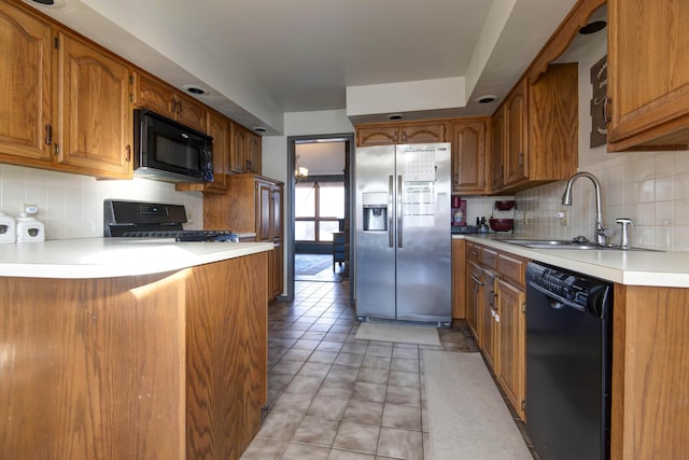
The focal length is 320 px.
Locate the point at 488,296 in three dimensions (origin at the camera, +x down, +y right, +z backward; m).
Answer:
(0.47, 1.02, -2.23)

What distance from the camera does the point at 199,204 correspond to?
3496 millimetres

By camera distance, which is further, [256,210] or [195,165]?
[256,210]

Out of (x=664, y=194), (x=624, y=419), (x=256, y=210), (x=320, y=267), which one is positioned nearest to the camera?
(x=624, y=419)

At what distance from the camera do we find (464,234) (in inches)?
132

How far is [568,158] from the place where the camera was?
7.47ft

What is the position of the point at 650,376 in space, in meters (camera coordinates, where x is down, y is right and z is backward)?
(0.38, 0.79, -0.82)

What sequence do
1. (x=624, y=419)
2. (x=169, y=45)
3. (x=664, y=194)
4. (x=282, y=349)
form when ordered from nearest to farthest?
(x=624, y=419) → (x=664, y=194) → (x=169, y=45) → (x=282, y=349)

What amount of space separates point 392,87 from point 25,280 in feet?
10.3

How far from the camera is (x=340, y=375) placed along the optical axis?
2170 mm

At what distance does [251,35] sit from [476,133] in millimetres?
2379

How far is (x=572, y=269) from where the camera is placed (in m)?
1.08

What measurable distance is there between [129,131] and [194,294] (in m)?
1.74

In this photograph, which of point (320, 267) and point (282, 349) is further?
point (320, 267)

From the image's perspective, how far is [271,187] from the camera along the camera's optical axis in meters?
3.88

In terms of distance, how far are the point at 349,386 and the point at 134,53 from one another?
258 centimetres

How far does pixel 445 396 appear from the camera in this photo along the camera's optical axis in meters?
1.90

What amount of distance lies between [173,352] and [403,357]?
1.86 metres

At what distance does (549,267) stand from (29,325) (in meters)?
1.90

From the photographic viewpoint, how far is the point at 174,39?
87.7 inches

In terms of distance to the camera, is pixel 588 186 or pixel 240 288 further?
pixel 588 186

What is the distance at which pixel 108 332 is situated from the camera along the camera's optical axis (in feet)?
3.46

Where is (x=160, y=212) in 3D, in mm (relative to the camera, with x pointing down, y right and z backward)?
(-154, -1638, -2816)
